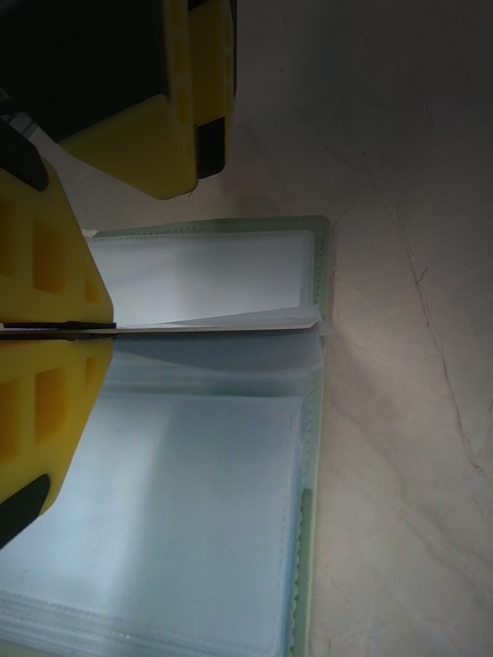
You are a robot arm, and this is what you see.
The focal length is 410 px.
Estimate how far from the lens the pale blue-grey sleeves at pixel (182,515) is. about 112 mm
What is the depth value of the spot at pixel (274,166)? about 191 mm
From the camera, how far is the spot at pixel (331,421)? about 116 mm
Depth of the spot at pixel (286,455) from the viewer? about 114 mm
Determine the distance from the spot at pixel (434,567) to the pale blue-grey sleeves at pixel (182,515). about 63 mm
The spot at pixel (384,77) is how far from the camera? about 210 mm
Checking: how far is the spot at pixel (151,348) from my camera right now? about 138 mm
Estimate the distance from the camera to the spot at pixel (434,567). about 91 mm
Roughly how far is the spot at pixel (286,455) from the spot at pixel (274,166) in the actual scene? about 136 mm
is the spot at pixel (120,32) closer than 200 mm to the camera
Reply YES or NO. YES
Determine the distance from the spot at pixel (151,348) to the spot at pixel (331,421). about 64 mm
